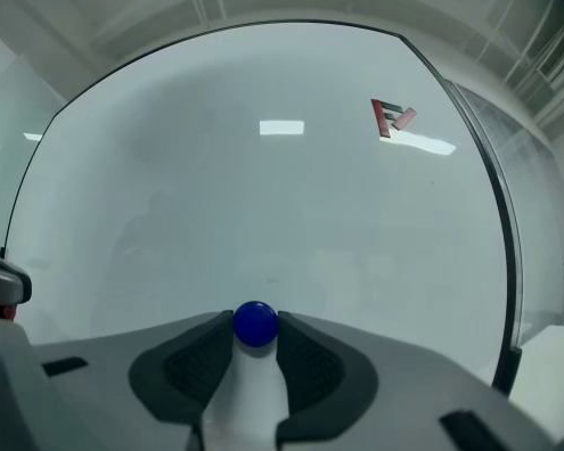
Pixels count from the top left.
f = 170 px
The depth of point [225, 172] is 14.1 cm.
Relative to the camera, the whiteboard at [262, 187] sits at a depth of 13.6 cm.
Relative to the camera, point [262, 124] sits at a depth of 15.4 cm.
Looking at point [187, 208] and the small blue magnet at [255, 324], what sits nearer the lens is the small blue magnet at [255, 324].
